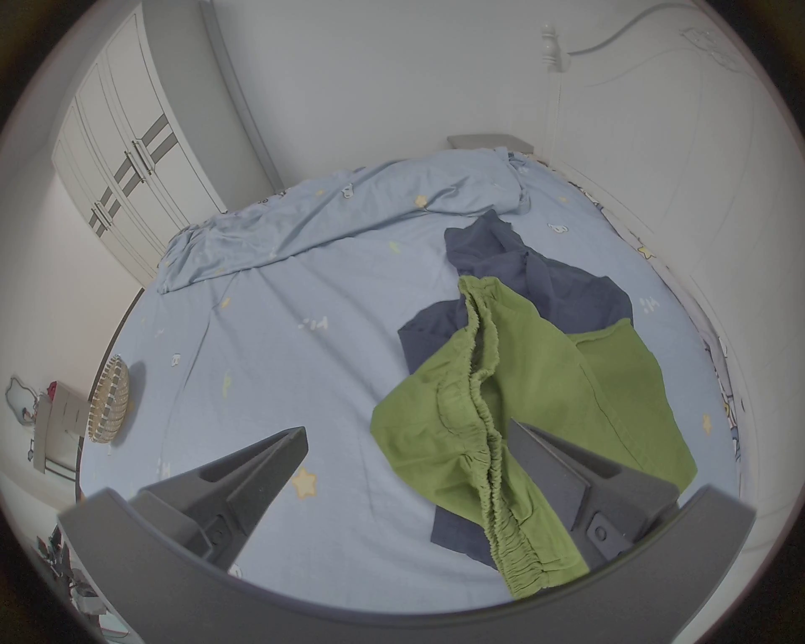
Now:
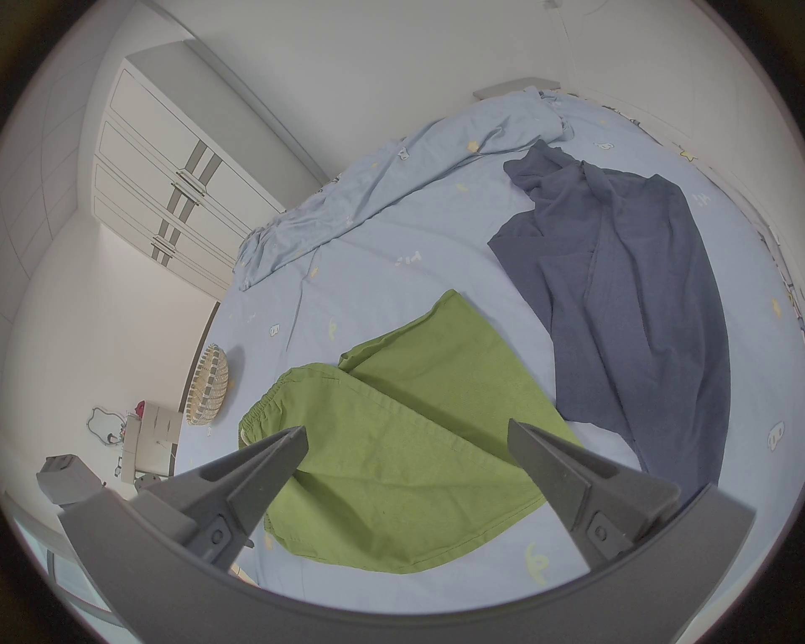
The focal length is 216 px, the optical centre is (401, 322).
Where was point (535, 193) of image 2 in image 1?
[464, 281]
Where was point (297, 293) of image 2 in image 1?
[204, 323]
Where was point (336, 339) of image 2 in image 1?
[228, 399]
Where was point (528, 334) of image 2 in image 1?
hidden
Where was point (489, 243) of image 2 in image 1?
[400, 331]
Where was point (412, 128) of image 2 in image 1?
[379, 156]
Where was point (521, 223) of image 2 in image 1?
[439, 316]
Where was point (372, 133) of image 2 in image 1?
[337, 150]
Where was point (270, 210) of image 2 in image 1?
[211, 207]
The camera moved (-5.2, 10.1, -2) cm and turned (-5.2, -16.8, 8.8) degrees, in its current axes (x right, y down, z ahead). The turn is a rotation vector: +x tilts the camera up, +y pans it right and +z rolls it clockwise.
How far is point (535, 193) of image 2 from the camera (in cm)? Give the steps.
In image 1: (464, 281)
Lens distortion: too large to triangulate
Estimated depth ~ 29.1 cm
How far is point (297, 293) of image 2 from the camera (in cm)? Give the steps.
In image 1: (204, 323)
Lens distortion: too large to triangulate
Estimated depth ~ 55.4 cm
